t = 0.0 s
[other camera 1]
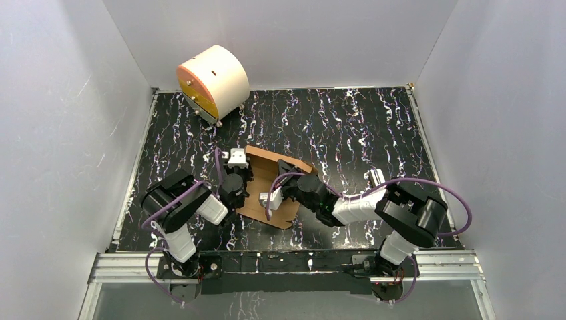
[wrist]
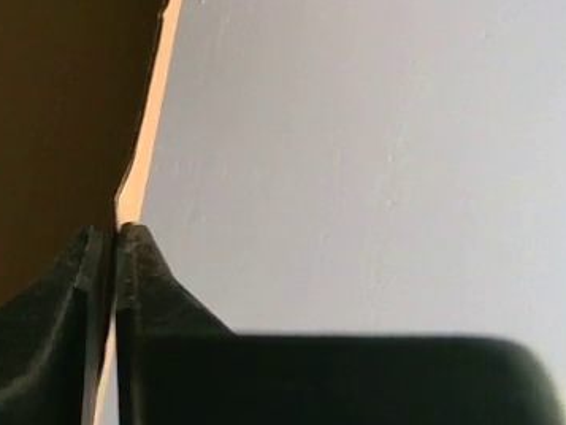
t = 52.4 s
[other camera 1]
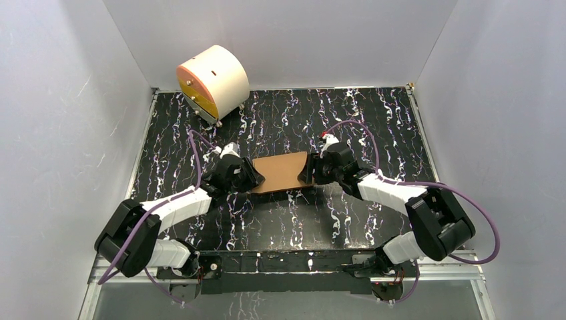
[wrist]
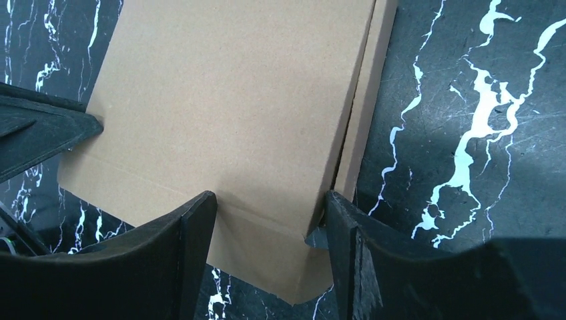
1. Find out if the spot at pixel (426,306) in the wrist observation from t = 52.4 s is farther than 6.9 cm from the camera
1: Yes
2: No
2
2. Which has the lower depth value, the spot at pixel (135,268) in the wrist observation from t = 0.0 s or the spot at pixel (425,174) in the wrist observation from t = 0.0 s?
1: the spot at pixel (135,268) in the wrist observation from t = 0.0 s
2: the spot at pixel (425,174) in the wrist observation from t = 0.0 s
1
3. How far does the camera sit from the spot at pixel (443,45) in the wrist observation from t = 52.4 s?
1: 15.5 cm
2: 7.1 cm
1
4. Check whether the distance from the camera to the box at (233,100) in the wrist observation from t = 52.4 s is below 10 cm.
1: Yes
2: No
2
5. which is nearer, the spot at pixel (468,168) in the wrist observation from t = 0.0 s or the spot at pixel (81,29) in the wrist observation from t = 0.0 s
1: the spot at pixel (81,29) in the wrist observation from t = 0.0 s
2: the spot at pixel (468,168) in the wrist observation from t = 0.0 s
1
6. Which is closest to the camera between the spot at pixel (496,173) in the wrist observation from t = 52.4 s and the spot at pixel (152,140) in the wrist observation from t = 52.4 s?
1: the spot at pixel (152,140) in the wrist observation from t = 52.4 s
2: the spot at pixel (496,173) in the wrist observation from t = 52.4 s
2
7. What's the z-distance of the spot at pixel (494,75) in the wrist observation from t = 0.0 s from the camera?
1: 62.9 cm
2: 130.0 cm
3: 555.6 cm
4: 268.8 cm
1
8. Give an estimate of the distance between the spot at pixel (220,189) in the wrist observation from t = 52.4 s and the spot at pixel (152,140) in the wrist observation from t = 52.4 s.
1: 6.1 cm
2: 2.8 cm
1
